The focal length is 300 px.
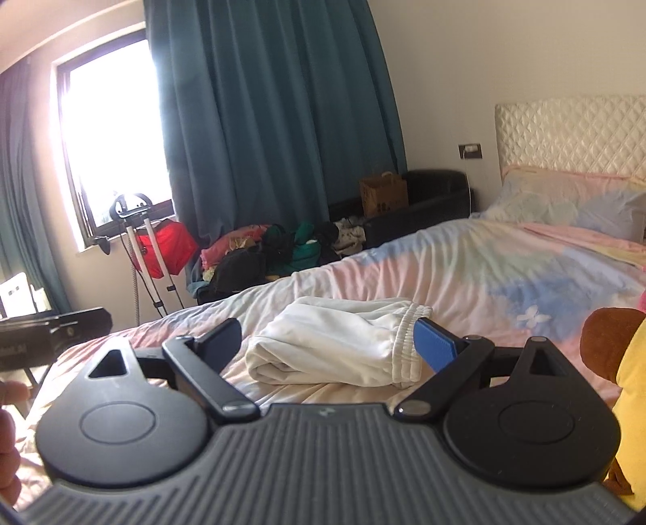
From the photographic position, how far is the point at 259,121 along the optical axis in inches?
64.97

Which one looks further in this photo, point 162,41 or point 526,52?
point 162,41

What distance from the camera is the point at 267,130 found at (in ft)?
5.51

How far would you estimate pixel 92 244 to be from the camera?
1.53 metres

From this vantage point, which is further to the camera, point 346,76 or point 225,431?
point 346,76

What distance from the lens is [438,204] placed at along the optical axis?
1.36 meters

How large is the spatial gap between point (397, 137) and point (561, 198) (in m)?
1.37

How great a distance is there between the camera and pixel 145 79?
1471 mm

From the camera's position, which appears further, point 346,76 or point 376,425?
point 346,76

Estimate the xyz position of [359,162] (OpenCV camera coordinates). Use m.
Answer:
(0.197, -0.575, 1.913)

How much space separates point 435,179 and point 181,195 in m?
1.49

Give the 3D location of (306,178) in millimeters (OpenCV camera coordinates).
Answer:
(-141, -441, 1813)

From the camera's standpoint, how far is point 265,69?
156.2cm

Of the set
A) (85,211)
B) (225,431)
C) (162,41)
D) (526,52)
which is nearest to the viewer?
(225,431)

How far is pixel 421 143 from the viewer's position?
5.887ft

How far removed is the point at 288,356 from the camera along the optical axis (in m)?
0.45

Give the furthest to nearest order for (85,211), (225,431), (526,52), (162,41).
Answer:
1. (85,211)
2. (162,41)
3. (526,52)
4. (225,431)

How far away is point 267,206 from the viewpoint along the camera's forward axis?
178.3 cm

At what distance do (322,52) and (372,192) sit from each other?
3.282ft

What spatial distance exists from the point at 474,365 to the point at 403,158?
6.898 feet

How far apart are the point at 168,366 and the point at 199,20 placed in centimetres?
209.1

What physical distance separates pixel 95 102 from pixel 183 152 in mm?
882

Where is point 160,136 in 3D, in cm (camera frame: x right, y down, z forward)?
(-107.9, -72.6, 160.2)
